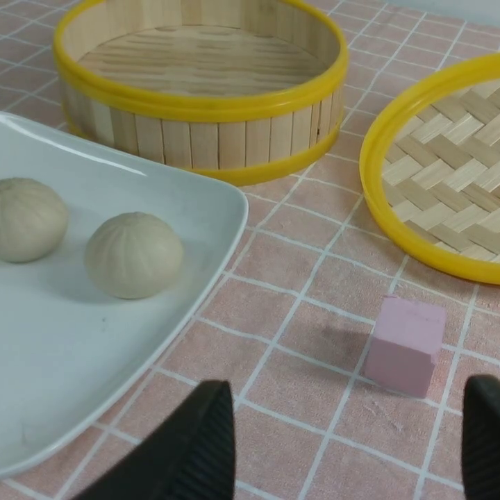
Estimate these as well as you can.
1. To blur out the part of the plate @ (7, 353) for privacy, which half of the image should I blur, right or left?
Left.
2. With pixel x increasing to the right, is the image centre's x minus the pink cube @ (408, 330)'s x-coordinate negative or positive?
Negative.
